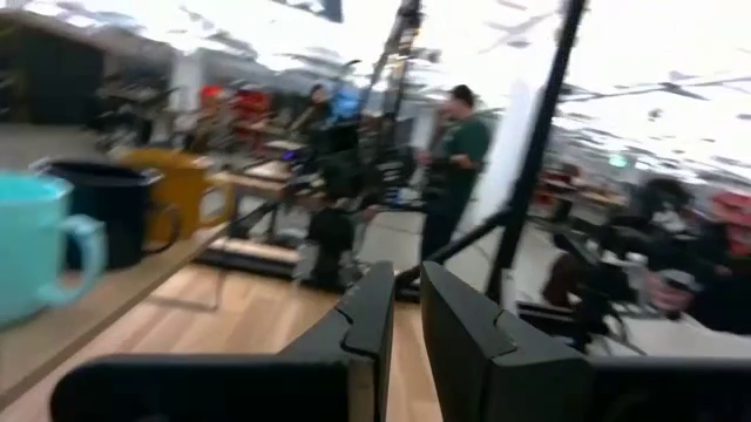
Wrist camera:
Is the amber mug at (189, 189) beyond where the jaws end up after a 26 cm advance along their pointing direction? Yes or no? Yes.
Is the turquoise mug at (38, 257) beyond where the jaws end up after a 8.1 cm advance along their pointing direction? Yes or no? Yes.
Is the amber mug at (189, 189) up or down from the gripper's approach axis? down
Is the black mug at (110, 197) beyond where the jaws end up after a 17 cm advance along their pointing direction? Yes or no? Yes.
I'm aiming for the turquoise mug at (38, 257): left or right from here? left
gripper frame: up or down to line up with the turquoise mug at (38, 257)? down
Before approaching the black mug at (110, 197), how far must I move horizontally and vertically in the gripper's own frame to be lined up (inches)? left 10.1, down 1.9
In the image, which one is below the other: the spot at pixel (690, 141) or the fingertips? The fingertips.
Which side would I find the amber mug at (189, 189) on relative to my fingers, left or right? left
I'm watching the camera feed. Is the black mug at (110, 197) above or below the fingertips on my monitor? Above.
